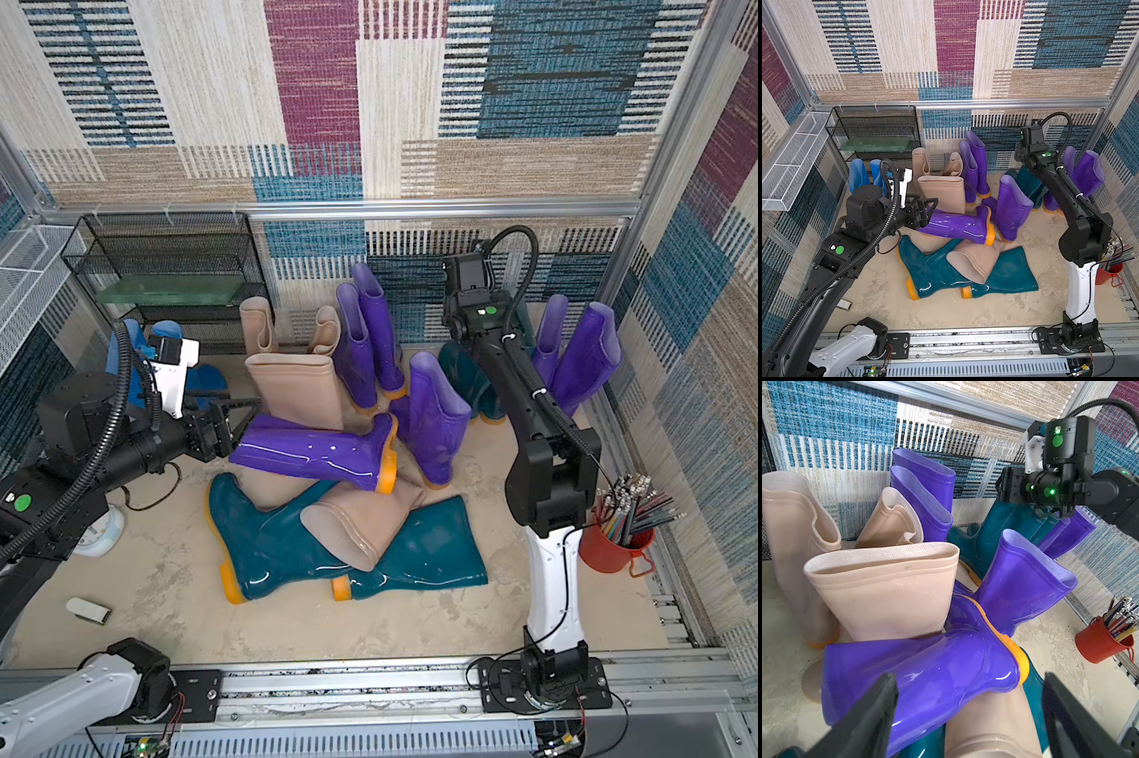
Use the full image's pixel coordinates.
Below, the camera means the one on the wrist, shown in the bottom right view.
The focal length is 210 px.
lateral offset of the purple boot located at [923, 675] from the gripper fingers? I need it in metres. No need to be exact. left: 0.05 m
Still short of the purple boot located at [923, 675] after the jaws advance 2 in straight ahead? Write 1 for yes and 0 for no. 1
